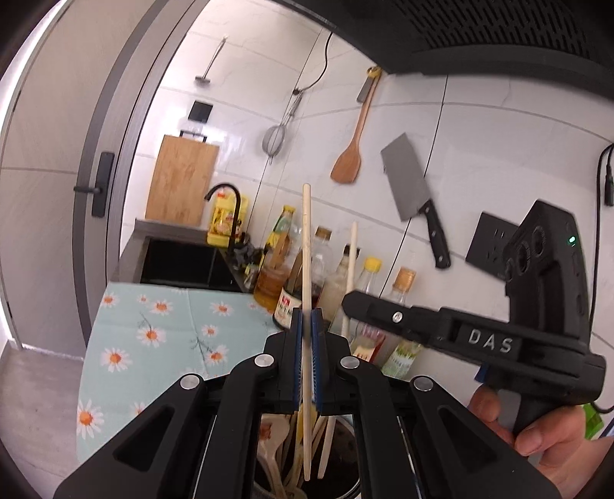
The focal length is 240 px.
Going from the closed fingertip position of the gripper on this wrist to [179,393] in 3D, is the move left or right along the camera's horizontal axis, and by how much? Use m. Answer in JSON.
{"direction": "left", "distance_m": 0.040}

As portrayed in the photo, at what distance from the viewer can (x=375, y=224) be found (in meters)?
0.498

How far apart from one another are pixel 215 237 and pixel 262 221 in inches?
8.76

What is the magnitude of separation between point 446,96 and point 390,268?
396 mm

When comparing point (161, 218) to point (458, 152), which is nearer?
point (458, 152)

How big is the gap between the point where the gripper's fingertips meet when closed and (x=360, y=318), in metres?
0.034

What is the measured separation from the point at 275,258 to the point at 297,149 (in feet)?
1.494

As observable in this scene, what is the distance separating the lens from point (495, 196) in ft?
0.944

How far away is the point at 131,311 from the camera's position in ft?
1.285

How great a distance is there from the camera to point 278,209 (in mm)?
868

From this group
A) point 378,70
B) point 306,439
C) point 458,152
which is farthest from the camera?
point 378,70

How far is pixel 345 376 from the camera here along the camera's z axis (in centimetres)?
7.4

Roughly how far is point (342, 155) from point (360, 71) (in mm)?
333

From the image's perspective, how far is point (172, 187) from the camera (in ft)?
2.737

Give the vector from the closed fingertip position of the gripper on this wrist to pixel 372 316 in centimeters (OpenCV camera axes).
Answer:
(3.8, 0.1, 0.4)

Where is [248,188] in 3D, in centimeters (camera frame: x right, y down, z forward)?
(-27.8, -31.6, 103.9)

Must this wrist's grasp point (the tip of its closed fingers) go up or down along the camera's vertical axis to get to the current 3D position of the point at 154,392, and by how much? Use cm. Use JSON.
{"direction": "down", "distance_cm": 16.7}

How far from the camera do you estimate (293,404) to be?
66 millimetres

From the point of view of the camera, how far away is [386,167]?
0.473m

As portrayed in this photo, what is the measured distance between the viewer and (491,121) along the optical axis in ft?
0.918

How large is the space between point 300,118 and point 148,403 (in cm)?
99.4

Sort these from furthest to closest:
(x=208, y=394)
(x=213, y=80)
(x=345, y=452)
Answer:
1. (x=213, y=80)
2. (x=345, y=452)
3. (x=208, y=394)

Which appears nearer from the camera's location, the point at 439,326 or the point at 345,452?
the point at 439,326

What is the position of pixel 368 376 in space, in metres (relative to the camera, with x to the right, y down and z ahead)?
(0.020, 0.040, 0.071)

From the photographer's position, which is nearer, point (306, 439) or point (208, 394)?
point (208, 394)

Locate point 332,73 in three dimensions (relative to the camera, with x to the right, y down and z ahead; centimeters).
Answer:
(9.0, -69.4, 69.9)

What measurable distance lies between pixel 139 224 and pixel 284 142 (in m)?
0.712
